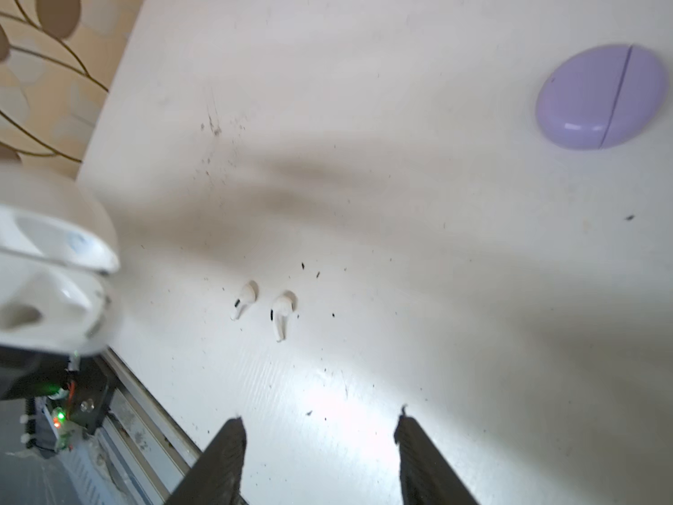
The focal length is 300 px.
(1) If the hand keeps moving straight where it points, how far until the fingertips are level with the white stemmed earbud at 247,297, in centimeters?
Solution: The white stemmed earbud at 247,297: 15.2 centimeters.
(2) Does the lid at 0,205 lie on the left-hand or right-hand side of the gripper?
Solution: Looks like left.
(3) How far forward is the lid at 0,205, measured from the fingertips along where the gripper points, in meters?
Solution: 0.007 meters forward.
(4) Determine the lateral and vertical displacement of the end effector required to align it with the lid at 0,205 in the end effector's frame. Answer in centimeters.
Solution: It's 7.3 centimeters to the left and 6.7 centimeters up in the gripper's frame.
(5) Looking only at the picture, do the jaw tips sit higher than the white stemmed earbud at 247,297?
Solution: No.
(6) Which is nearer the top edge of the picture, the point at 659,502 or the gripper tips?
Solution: The gripper tips are closer to the top edge than the point at 659,502.
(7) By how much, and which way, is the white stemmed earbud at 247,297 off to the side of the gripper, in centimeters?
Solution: Maybe 5.8 centimeters to the left.
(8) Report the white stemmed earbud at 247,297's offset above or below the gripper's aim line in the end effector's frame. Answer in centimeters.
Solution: The gripper should go 5.1 centimeters down.
